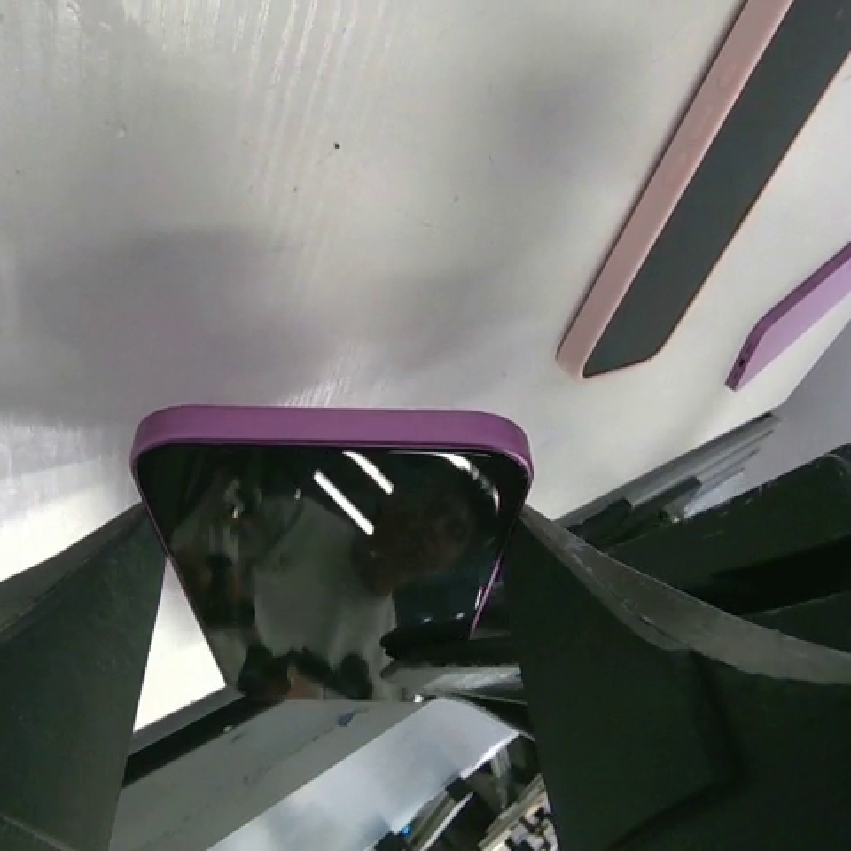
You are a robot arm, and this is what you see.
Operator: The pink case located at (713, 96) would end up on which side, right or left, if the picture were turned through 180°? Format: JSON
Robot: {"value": "left"}
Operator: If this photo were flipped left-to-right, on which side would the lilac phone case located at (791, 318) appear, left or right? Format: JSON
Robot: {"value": "left"}
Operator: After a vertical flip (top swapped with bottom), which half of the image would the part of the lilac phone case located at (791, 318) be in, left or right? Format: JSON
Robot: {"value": "right"}
